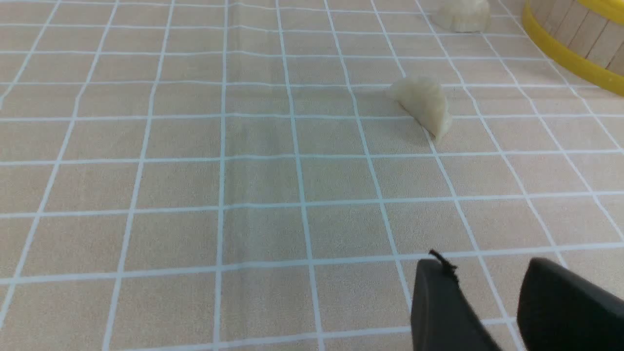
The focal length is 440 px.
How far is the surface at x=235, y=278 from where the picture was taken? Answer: Approx. 0.218m
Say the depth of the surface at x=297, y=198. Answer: Approx. 0.258m
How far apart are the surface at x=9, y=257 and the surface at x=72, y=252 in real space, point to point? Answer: Approx. 0.028m
